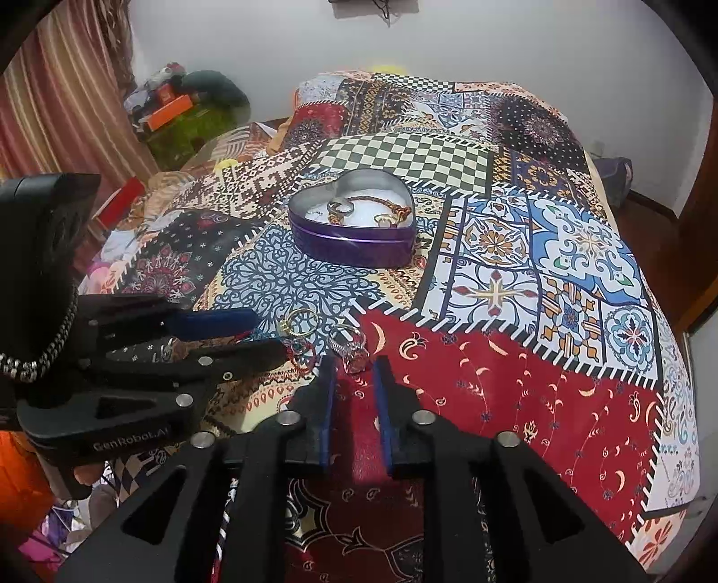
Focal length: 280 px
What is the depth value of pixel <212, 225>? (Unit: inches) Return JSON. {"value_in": 10.9}
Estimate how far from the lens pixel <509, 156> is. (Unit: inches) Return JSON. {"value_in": 11.2}
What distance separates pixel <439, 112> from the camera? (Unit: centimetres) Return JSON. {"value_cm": 51.0}
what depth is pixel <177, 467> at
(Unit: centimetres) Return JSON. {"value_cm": 5.3}
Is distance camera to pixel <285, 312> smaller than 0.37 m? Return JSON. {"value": true}
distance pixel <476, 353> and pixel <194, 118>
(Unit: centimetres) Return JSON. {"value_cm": 177.3}
